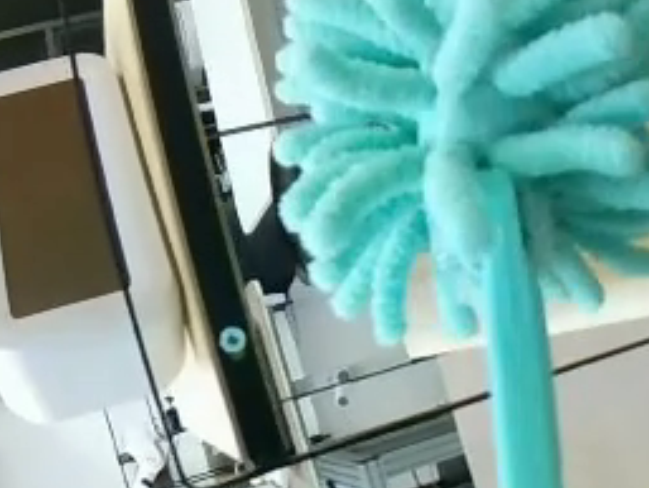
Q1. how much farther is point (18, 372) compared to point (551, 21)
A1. Approximately 0.161 metres.

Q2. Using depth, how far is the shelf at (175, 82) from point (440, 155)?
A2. 0.175 metres

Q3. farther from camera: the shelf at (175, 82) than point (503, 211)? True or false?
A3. True.

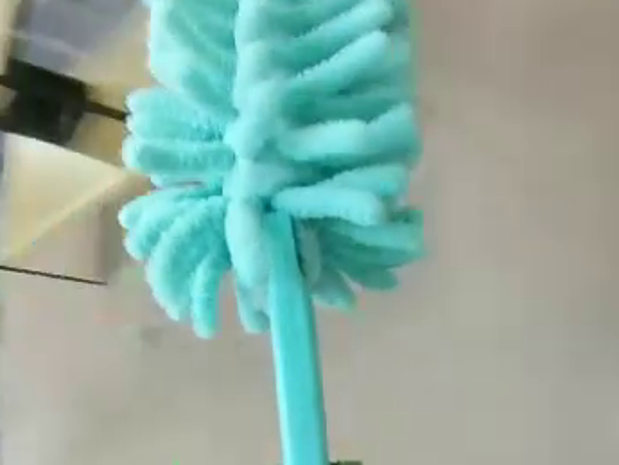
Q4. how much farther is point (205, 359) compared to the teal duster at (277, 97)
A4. Approximately 0.565 metres.

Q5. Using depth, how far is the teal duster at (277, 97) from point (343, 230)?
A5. 0.032 metres

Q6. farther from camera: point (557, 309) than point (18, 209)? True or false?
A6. False.

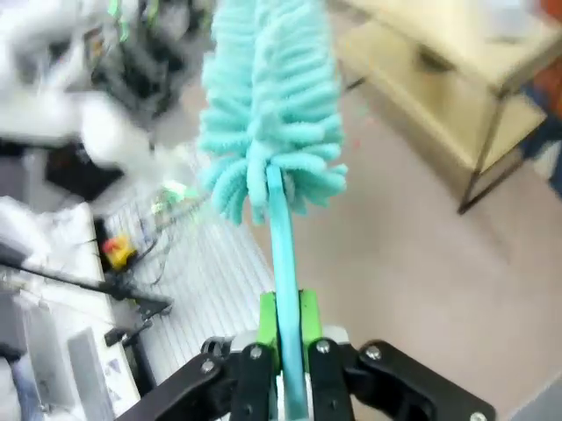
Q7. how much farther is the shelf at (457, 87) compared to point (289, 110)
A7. Approximately 0.319 metres.

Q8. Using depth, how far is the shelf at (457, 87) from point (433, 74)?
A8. 0.051 metres

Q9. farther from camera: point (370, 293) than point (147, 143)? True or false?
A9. False.

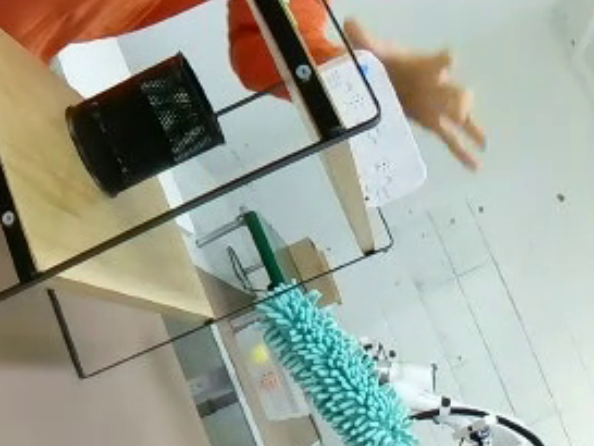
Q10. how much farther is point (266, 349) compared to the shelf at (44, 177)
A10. Approximately 1.867 metres.

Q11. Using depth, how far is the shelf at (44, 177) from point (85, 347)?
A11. 0.413 metres

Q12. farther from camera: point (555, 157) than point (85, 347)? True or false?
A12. True.

